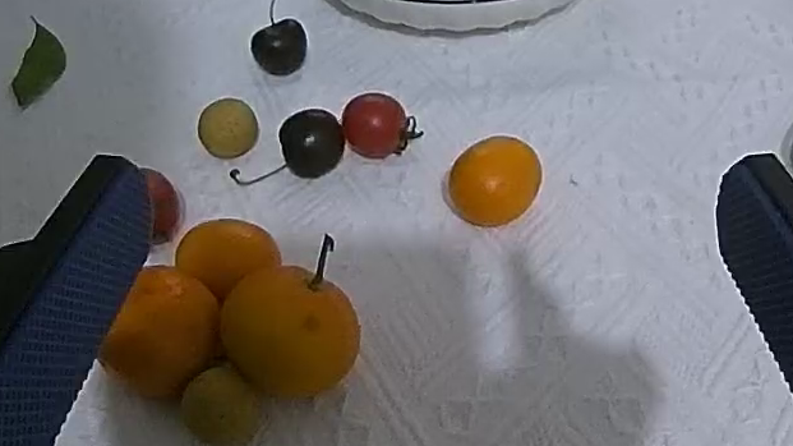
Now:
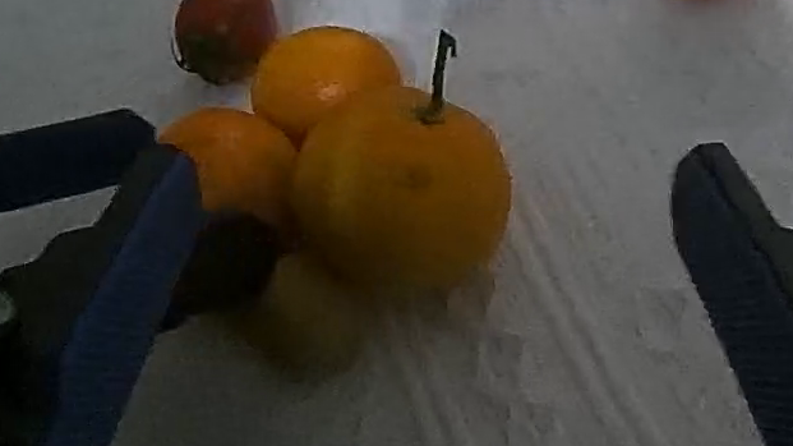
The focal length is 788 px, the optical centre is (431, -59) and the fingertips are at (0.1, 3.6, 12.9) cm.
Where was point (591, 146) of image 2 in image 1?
[408, 315]
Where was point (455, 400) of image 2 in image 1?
out of view
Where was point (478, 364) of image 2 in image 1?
[338, 442]
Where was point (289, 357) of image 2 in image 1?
[211, 434]
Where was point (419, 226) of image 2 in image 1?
[309, 354]
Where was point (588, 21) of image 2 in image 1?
[405, 235]
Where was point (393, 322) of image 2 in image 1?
[280, 415]
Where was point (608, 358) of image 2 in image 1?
[425, 439]
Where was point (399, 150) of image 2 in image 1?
[298, 305]
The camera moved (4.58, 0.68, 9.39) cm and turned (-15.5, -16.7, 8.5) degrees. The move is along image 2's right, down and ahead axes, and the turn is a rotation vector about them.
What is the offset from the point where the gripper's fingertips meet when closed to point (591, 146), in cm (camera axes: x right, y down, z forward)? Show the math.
In image 1: (408, 315)
Lens distortion: significant, but it mostly cancels in the depth
Without the rotation = (408, 315) rotated by (15.5, 16.7, -8.5) degrees = (674, 70)
Shift in x = 674 - 591 = 83 px
Pixels from centre = 674 - 431 = 243 px
Depth = (focal length * move right - pixels from centre * move ahead) / shift = (788 * 4.58 - 243 * 9.39) / 83 = (3609.04 - 2281.77) / 83 = 1327.27 / 83 = 16.0 cm
Right of the camera ≈ 3.4 cm
Down from the camera ≈ 4.3 cm
Offset = (right, down, depth) - fingertips = (3.4, 4.3, 16.0) - (0.1, 3.6, 12.9) = (3.3, 0.7, 3.1) cm
Between the fingers? no
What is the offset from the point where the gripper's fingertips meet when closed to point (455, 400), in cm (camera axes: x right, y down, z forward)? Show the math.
In image 1: out of view, so can't triangulate
Estimated depth ≈ 13.4 cm
Right of the camera ≈ 0.5 cm
Down from the camera ≈ 8.9 cm
Offset = (right, down, depth) - fingertips = (0.5, 8.9, 13.4) - (0.1, 3.6, 12.9) = (0.4, 5.3, 0.5) cm
Between the fingers? no
